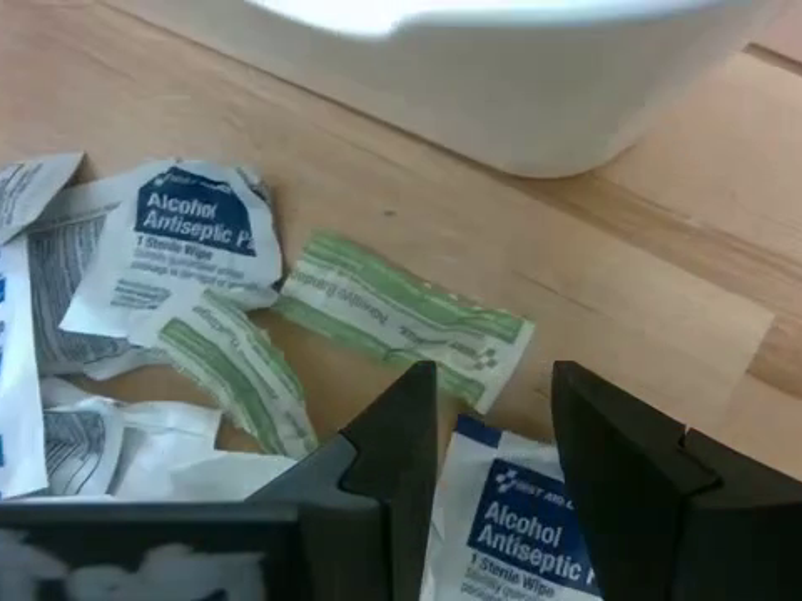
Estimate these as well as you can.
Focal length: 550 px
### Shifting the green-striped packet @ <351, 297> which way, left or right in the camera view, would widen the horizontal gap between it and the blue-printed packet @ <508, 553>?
left

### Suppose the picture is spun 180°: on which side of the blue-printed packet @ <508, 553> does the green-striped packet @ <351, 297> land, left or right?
right

